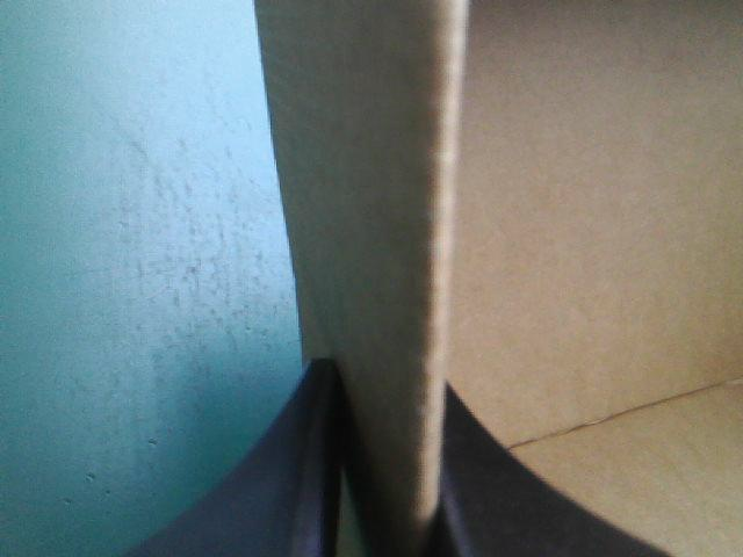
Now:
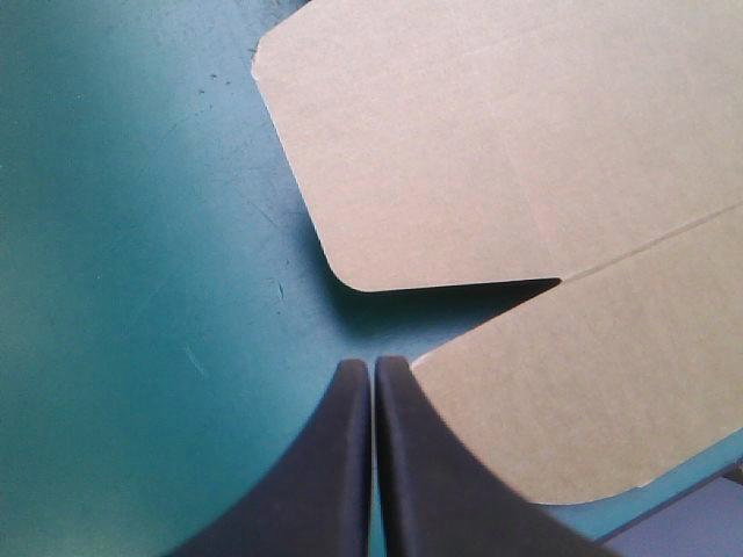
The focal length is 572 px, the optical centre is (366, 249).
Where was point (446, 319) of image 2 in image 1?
out of view
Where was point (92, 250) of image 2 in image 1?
out of view
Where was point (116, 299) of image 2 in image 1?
out of view
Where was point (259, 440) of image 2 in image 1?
out of view
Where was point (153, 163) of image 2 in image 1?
out of view
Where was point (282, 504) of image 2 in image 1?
on the gripper
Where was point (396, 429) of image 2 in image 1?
on the gripper
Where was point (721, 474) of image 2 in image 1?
out of view
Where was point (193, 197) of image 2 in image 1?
out of view
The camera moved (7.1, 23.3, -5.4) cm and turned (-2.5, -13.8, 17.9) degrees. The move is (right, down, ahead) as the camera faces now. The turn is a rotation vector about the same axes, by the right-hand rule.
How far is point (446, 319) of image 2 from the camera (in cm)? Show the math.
Match in image 1: out of view, so can't triangulate
Depth ~ 30.4 cm
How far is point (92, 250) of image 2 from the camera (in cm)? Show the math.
Match in image 1: out of view, so can't triangulate
Depth ~ 31.5 cm
